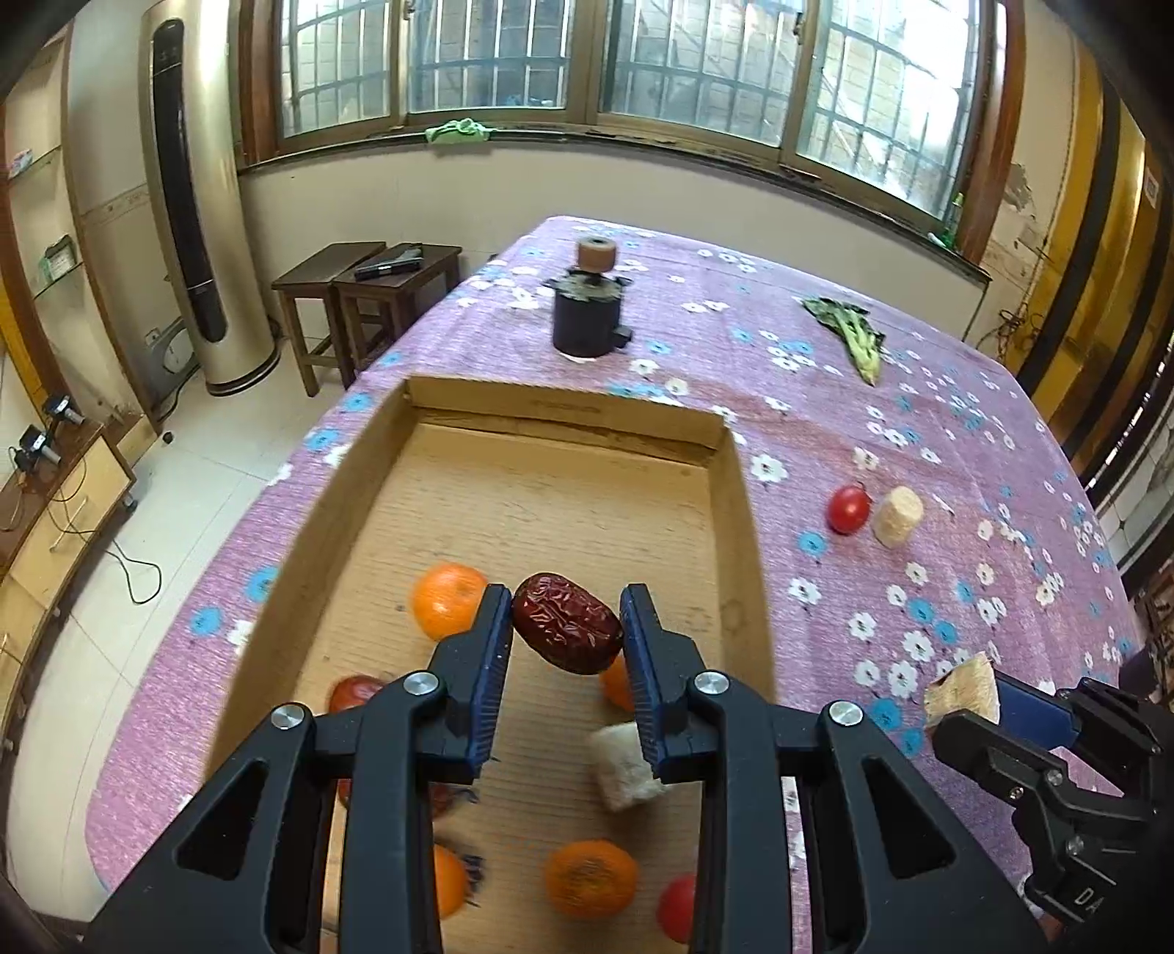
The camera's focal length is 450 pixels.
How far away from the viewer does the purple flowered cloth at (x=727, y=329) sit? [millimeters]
Approximately 425 mm
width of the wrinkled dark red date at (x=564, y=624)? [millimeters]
Approximately 20 mm
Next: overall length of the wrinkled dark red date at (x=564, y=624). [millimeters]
Approximately 31 mm
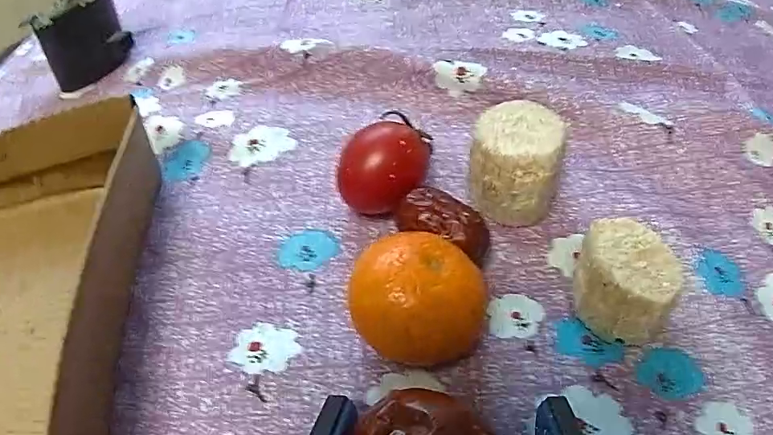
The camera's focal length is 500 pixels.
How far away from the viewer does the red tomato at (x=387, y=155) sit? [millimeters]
Approximately 153 mm
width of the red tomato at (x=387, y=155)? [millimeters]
Approximately 33 mm
